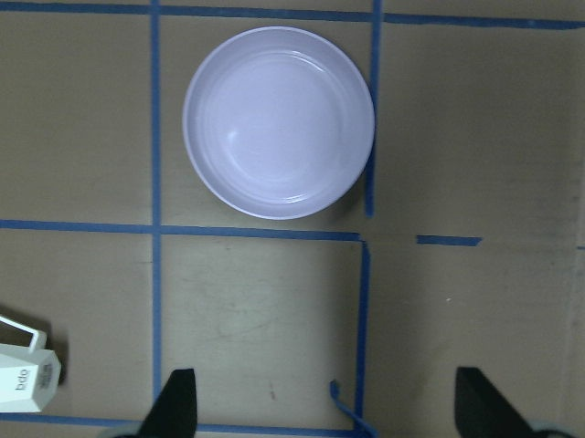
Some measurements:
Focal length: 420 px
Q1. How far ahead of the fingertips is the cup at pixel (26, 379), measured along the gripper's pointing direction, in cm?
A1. 27.2

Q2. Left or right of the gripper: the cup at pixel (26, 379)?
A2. left

